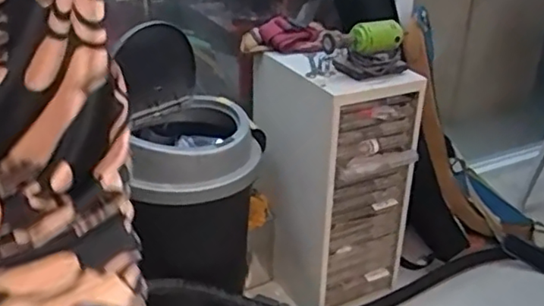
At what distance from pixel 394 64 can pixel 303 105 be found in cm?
24.7

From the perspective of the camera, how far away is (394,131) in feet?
5.044

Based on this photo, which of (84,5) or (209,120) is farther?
(209,120)

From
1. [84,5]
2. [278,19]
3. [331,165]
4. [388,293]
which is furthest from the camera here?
[388,293]

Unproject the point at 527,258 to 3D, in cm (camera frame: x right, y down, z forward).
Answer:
(87.1, 36.0, 195.4)

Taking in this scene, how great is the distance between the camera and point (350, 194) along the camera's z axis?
152.9 cm

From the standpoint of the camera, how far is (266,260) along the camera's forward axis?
1.861m

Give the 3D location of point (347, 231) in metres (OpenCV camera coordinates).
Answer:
(0.204, 0.211, 1.592)

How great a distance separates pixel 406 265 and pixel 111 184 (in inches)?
68.85

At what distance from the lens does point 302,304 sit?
174.9cm

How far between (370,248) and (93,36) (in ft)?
4.839

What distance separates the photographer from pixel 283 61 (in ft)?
5.136

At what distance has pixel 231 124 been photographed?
5.051 feet

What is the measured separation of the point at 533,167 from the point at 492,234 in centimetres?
82.4

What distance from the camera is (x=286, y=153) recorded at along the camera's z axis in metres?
1.619

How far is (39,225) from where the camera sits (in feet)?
1.002

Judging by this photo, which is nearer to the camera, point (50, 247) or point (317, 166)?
point (50, 247)

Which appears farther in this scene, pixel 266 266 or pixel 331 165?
pixel 266 266

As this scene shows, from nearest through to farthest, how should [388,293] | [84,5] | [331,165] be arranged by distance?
[84,5] → [331,165] → [388,293]

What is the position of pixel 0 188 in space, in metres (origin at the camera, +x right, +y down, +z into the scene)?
(-0.125, 0.017, 0.288)

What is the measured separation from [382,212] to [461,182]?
0.473 metres

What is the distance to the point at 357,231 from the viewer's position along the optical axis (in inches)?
63.48

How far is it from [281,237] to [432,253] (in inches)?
23.03
